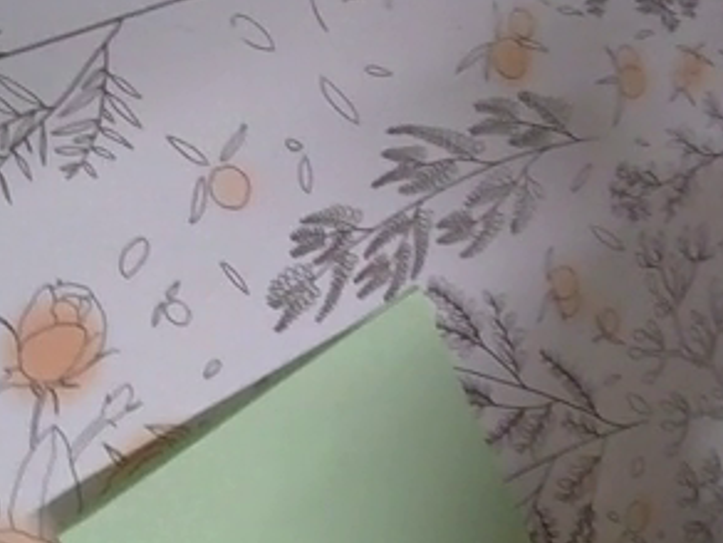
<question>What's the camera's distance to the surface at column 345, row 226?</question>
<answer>21.7 centimeters</answer>
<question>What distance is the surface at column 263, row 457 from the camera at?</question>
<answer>20.0 centimeters</answer>
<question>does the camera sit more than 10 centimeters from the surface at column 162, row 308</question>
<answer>yes</answer>
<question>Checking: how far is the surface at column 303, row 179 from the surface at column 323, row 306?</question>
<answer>2.8 centimeters</answer>
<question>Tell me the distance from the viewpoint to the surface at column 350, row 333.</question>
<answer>21.5 centimeters</answer>
